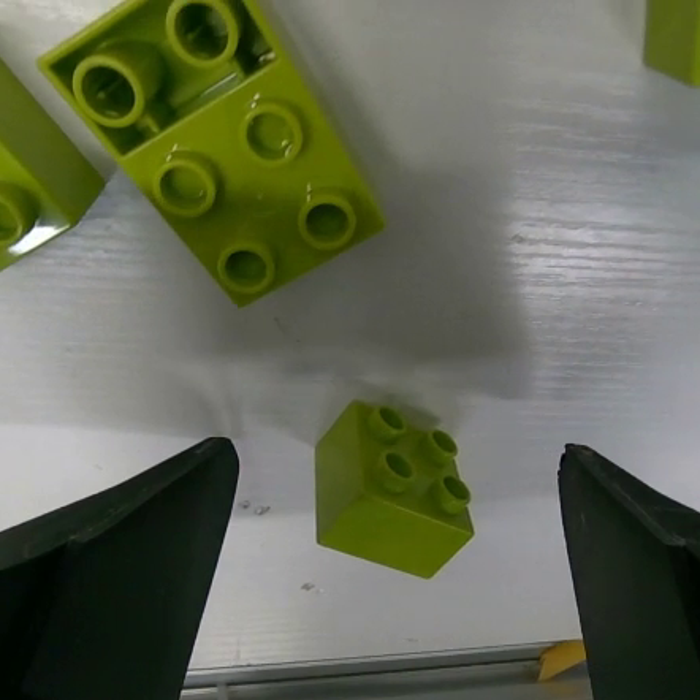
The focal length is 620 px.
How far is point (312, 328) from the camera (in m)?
0.140
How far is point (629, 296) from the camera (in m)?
0.147
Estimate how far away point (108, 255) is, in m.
0.123
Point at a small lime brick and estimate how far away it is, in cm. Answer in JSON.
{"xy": [391, 491], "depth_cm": 13.5}
